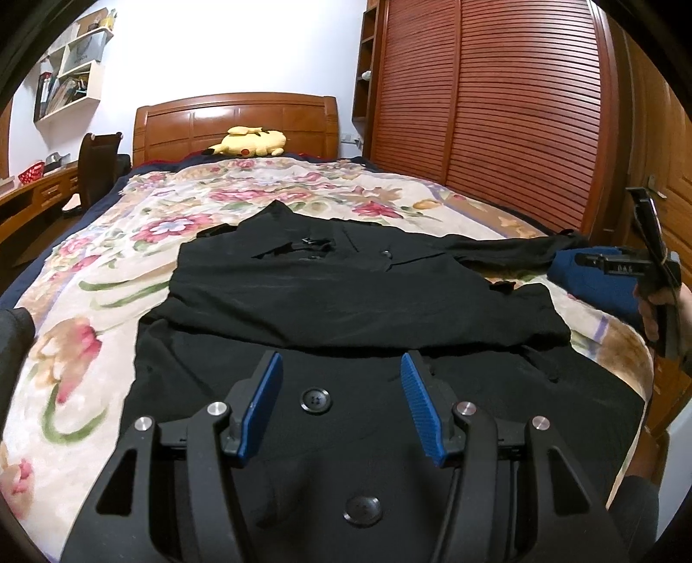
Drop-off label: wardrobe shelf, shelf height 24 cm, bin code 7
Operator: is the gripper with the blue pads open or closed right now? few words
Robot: It's open
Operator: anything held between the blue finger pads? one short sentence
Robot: No, there's nothing held between the pads.
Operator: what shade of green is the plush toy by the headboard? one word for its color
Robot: Yellow
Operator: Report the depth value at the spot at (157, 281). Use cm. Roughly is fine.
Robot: 32
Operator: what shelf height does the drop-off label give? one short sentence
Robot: The label gives a shelf height of 24 cm.
